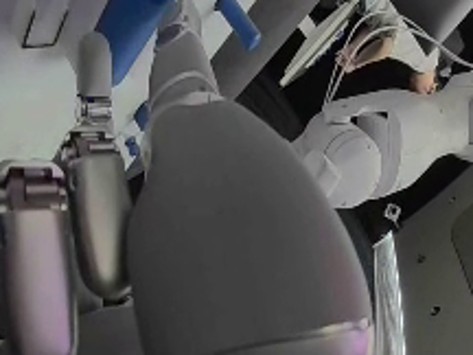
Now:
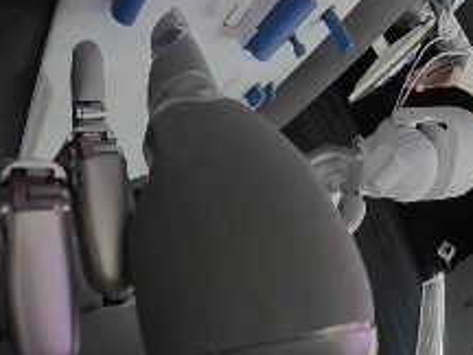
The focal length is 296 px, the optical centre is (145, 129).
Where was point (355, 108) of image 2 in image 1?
[288, 92]
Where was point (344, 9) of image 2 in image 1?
out of view
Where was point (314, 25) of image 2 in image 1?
[208, 17]
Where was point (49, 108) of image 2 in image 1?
out of view
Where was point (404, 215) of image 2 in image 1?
hidden
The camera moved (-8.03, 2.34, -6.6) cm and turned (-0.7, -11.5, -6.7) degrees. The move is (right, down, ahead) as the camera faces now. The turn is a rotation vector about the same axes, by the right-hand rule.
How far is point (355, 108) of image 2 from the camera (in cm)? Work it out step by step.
Same point in image 1: (288, 92)
Lens distortion: too large to triangulate
Depth by eye ~ 222.5 cm
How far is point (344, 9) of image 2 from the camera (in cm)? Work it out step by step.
Same point in image 1: out of view, so can't triangulate
Depth by eye ~ 32.3 cm
